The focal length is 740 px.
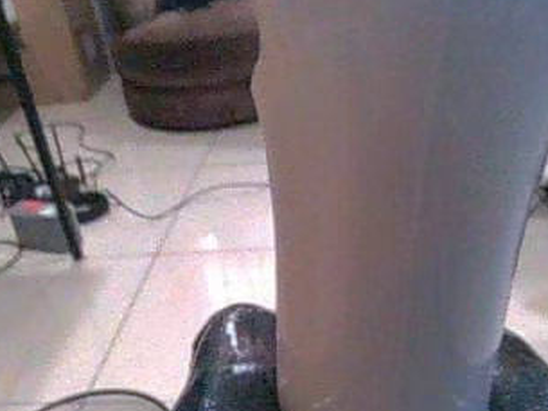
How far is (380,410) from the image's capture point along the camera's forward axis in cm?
6.1

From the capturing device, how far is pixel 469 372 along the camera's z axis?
0.200 ft

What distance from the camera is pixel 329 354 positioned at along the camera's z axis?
0.061 meters

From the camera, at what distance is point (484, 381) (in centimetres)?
6.3
